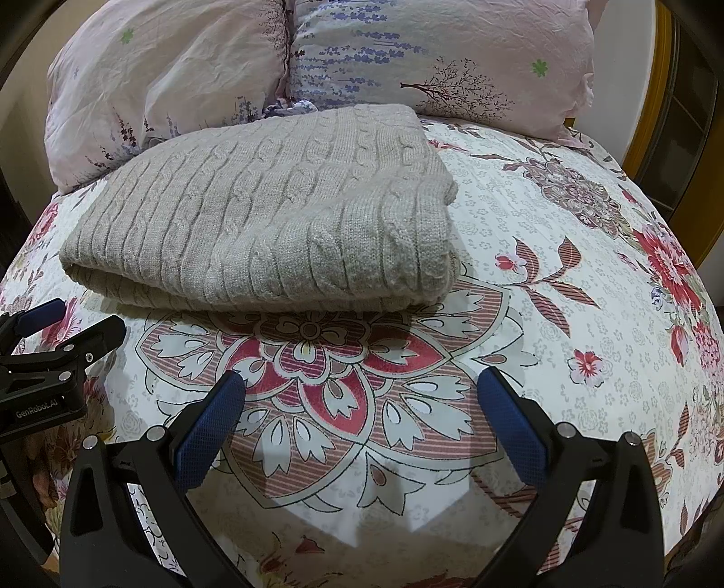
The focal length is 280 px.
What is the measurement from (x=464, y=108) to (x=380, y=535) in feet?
1.355

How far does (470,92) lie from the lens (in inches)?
10.47

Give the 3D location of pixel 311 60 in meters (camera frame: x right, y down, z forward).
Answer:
(-0.062, -0.297, 0.251)

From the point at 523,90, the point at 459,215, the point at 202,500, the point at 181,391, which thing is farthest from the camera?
the point at 523,90

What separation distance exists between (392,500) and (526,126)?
43.7 centimetres

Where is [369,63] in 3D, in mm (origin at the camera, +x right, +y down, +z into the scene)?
(11, -287, 252)

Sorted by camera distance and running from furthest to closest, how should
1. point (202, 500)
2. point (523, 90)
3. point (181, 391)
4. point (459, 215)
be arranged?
point (523, 90), point (459, 215), point (181, 391), point (202, 500)

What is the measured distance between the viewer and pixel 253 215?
4.26 inches

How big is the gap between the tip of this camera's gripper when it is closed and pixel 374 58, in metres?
0.350

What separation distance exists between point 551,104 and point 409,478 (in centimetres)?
46.0

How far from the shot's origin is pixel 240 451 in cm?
8.7

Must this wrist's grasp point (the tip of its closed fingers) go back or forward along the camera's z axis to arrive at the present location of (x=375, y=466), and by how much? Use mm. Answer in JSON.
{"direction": "back", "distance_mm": 45}

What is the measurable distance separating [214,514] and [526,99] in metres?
0.486

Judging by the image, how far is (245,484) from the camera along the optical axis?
7.9cm

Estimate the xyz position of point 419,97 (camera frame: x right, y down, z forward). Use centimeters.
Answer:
(7.6, -25.7, 28.4)

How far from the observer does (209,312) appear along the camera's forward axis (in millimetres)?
126

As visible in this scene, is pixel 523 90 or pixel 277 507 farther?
pixel 523 90

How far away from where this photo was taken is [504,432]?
0.254ft

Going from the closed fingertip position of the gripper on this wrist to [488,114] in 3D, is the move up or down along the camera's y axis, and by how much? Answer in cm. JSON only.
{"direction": "up", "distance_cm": 28.1}

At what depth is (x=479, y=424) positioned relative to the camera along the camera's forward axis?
0.302ft

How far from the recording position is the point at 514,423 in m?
0.073

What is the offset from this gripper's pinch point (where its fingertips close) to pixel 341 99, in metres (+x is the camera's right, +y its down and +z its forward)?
(-0.025, -0.294, 0.167)

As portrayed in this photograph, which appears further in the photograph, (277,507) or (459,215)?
(459,215)

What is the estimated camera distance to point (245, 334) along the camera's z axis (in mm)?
119

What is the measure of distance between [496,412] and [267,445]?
0.084 meters

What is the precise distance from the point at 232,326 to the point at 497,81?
39.5 centimetres
